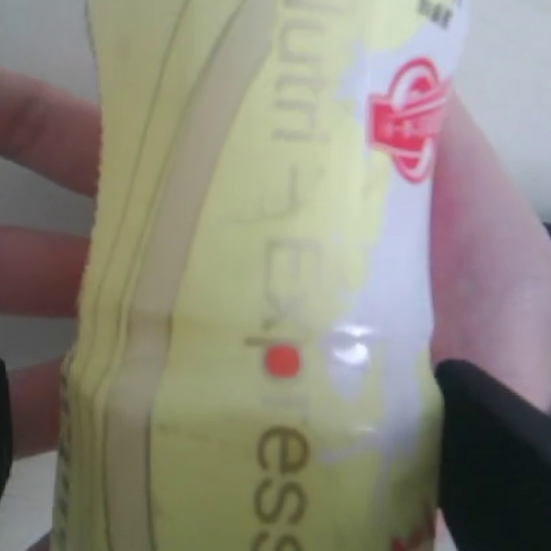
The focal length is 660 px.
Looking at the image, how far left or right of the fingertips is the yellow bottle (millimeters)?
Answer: 4 mm to the left
